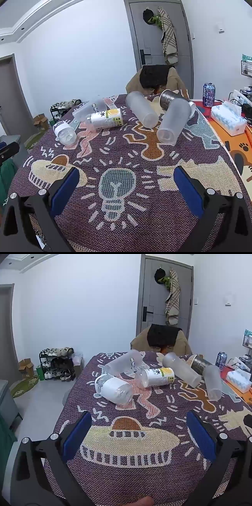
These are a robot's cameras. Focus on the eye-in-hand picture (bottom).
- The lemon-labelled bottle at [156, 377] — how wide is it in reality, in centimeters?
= 6.1
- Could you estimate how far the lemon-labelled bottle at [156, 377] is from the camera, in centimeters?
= 39.3
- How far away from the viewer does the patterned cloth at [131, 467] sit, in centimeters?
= 18.0
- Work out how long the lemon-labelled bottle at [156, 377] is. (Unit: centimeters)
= 14.0
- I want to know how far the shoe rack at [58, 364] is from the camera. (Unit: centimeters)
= 160.9
